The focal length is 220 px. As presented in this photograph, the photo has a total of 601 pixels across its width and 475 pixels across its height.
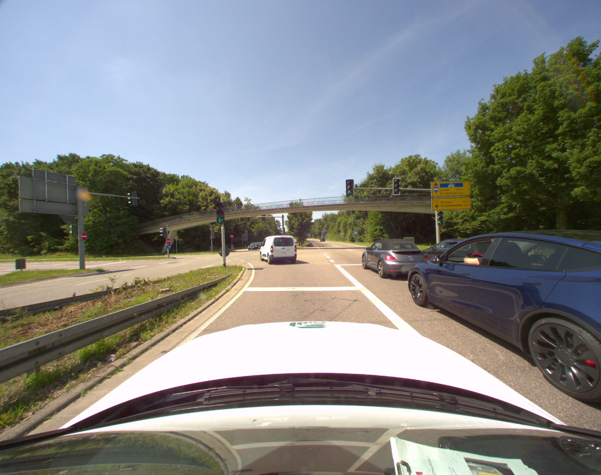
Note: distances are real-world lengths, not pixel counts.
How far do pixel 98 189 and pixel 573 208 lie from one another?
205 ft

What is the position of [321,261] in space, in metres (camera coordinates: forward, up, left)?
(15.73, -1.72, -1.18)

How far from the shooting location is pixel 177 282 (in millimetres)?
7840

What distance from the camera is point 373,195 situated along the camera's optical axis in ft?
110

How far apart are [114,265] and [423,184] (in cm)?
3777

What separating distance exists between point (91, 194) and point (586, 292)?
2285 centimetres

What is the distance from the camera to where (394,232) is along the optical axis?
36.8 metres

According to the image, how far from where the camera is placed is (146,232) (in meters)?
44.1

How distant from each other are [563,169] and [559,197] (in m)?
1.99

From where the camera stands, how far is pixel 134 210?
46.7 meters

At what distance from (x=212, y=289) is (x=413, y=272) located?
17.7 ft

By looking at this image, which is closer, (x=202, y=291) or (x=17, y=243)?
(x=202, y=291)

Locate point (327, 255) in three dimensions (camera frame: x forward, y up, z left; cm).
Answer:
(2146, -177, -212)

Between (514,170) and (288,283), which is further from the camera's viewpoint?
(514,170)

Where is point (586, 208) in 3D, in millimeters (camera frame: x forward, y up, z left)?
(17062, 2041, -21397)

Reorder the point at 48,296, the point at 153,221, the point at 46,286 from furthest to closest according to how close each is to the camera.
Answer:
1. the point at 153,221
2. the point at 46,286
3. the point at 48,296

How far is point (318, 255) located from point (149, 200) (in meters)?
44.8

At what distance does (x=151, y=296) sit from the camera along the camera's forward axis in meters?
5.72

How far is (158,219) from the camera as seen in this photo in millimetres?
46853

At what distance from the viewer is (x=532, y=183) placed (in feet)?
52.3

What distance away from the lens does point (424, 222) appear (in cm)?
4123

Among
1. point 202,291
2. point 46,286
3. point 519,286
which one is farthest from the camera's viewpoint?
point 46,286

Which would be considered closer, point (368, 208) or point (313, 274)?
point (313, 274)
